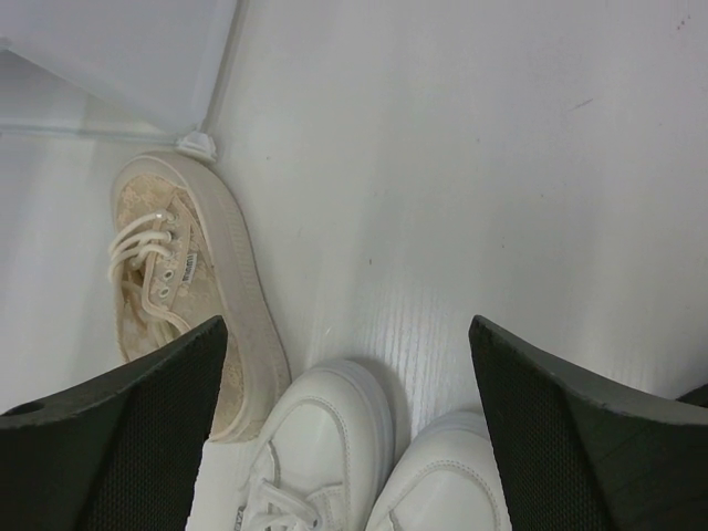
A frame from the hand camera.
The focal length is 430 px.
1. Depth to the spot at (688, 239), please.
221mm
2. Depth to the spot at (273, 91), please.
363mm
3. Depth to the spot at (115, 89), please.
295mm
